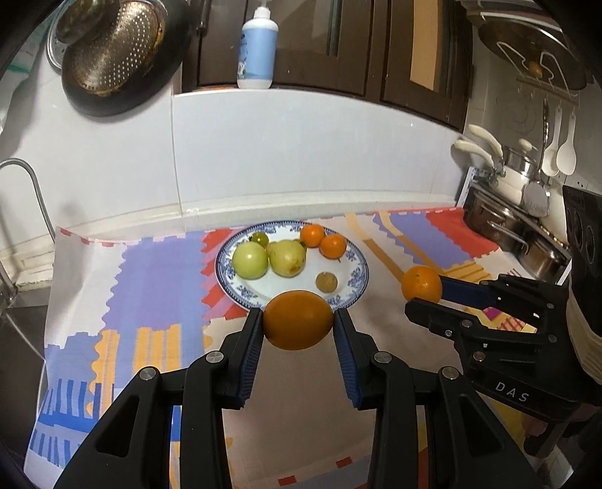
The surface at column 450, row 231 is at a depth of 491mm.
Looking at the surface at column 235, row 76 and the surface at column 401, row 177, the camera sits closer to the surface at column 235, row 76.
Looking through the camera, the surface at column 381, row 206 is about 482mm away.
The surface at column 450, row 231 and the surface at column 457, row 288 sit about 445mm from each other.
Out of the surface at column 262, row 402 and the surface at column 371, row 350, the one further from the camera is the surface at column 262, row 402.
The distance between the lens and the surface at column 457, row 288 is 143mm.
